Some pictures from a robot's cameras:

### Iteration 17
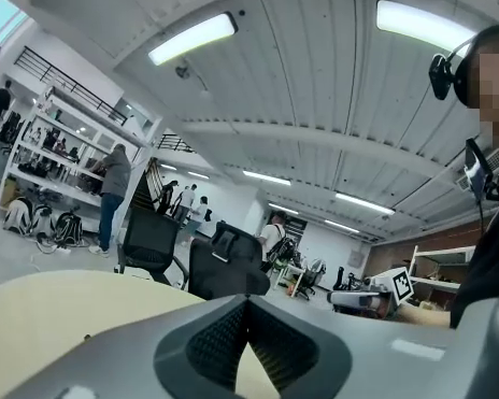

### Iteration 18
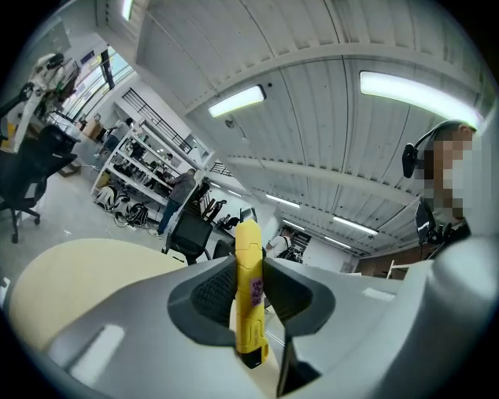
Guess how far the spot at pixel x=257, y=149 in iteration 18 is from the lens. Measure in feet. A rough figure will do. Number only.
9
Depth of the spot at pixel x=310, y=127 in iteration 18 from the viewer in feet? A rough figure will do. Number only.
5
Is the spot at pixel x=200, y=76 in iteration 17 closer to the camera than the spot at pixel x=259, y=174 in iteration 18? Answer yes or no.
Yes
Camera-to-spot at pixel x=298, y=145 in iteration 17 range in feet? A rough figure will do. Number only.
9
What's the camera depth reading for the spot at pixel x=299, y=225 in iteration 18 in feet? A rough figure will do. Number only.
15
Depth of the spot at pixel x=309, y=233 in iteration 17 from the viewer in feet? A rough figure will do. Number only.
16
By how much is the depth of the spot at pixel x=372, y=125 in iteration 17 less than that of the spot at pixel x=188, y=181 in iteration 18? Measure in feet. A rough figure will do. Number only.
2
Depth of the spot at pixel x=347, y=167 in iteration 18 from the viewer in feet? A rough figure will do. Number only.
6
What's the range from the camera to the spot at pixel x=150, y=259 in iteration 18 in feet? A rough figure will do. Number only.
2
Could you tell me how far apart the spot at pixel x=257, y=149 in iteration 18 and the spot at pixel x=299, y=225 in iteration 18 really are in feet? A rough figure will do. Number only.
11
